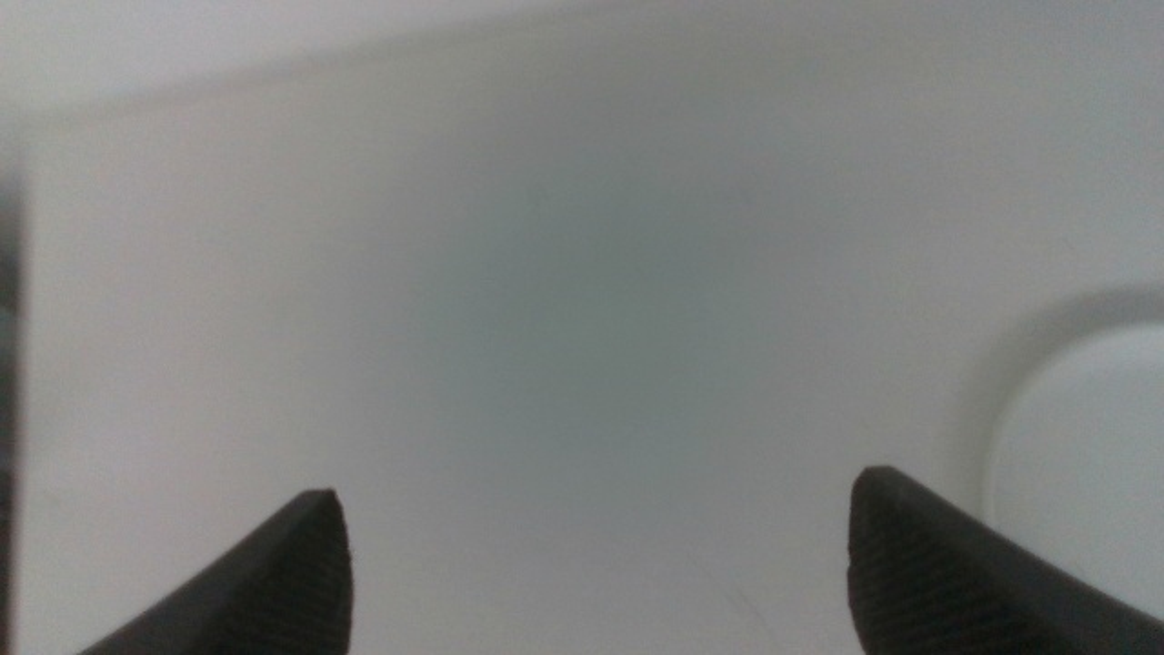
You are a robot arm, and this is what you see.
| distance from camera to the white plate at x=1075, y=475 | 37 centimeters |
